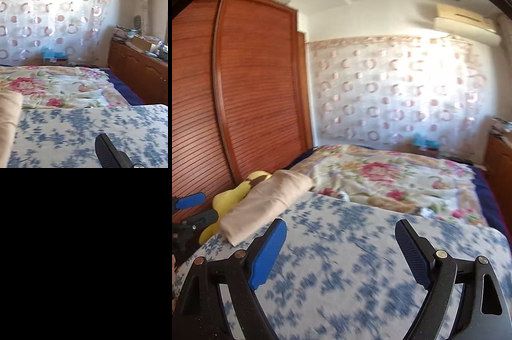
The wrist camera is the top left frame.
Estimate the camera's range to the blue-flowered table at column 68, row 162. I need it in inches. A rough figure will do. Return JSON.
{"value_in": 10}
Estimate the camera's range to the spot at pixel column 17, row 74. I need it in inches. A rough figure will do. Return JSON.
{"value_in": 46}
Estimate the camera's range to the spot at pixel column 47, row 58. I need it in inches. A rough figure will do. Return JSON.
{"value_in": 75}
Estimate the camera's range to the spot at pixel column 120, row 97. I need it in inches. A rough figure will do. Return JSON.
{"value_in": 46}
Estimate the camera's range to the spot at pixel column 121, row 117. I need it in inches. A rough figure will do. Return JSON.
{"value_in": 17}
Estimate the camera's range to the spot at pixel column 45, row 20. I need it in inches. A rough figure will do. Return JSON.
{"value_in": 73}
